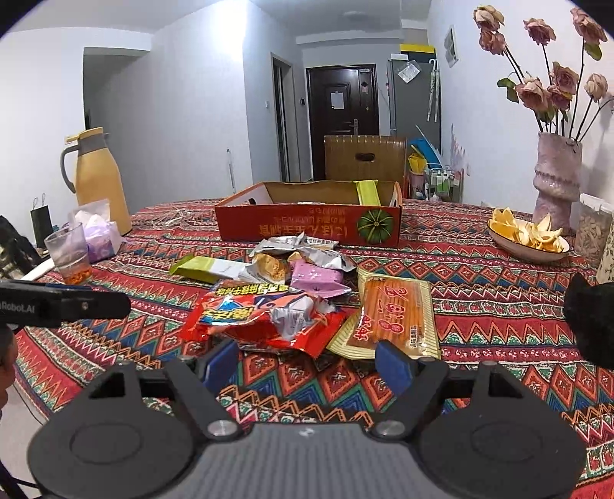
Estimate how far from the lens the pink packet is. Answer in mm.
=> Around 336 mm
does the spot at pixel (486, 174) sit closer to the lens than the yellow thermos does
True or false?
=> False
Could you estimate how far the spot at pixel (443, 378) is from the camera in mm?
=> Around 78 mm
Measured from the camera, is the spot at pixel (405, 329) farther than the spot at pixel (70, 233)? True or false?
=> False
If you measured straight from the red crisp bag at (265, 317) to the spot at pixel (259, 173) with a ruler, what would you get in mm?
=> Around 3107 mm
